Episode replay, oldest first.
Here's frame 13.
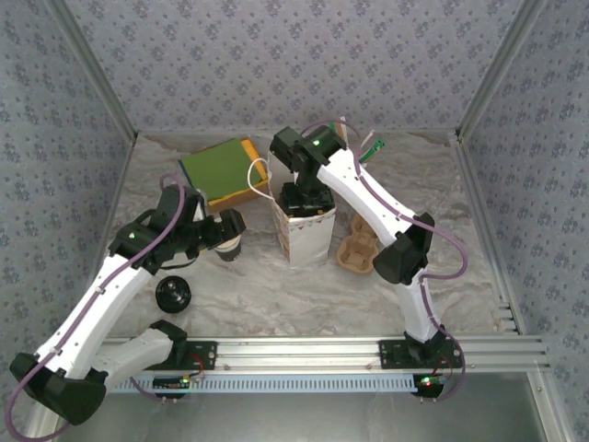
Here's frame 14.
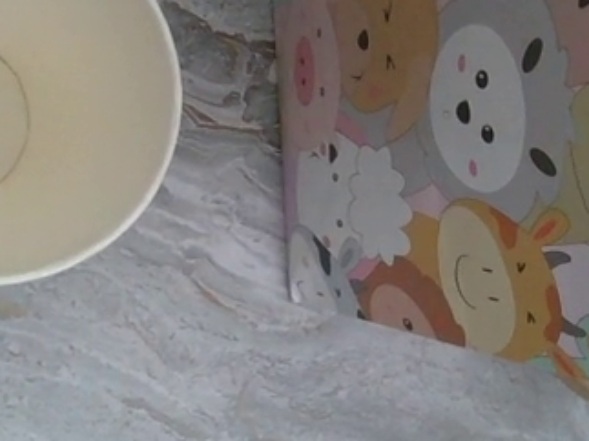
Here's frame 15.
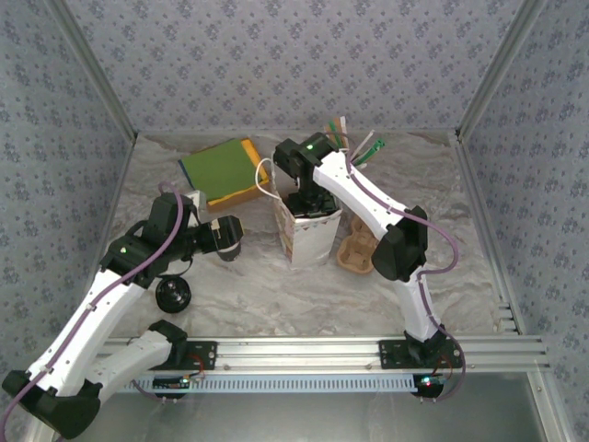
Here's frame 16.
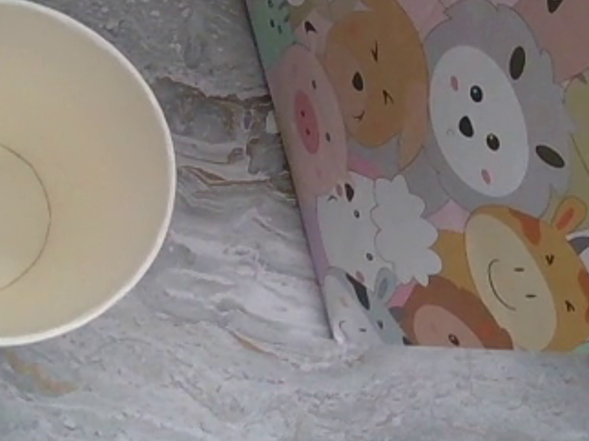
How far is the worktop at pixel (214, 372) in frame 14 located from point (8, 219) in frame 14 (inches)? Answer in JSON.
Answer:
{"result_in": 6}
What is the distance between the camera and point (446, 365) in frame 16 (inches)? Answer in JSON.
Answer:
{"result_in": 16}
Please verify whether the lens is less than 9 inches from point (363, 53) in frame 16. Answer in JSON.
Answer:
{"result": false}
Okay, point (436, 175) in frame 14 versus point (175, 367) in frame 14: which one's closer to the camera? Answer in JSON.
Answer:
{"result": "point (436, 175) in frame 14"}
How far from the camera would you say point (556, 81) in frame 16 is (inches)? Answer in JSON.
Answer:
{"result_in": 8}
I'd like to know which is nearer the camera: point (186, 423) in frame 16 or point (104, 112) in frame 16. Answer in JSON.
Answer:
{"result": "point (104, 112) in frame 16"}
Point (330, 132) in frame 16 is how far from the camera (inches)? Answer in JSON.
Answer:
{"result_in": 13}
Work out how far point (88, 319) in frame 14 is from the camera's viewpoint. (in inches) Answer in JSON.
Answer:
{"result_in": 12}
